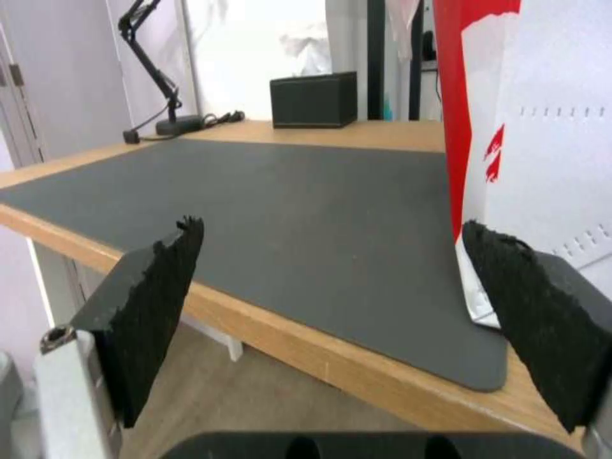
| depth reading for the black box at (321, 101) (cm) | 77 |
| the black box at (321, 101) len (cm) | 23 |
